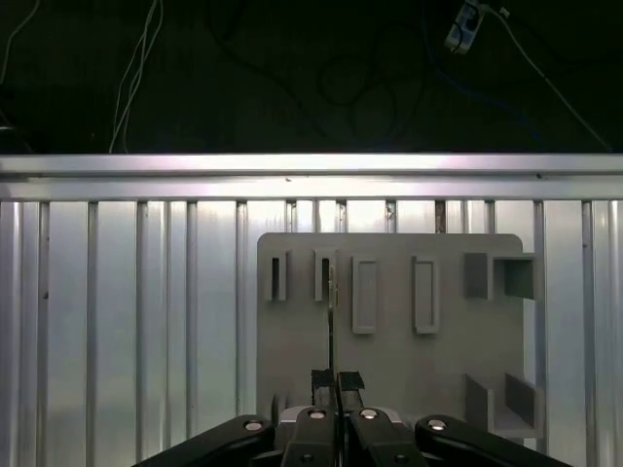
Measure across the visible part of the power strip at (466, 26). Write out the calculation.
Physical span ≈ 6.9 cm
Edge pixels: (456, 21), (477, 31)
Span in the image = √((477 − 456)² + (31 − 21)²) = 23 px
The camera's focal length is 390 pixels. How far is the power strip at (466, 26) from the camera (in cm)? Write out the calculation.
Depth = focal length × physical span / span in the image = 390 × 6.9 / 23 = 117.0 cm
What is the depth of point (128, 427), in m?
0.303
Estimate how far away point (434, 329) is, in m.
0.287
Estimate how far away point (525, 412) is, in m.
0.269
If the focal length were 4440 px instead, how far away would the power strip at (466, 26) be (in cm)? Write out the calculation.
Depth = focal length × physical span / span in the image = 4440 × 6.9 / 23 = 1332.0 cm
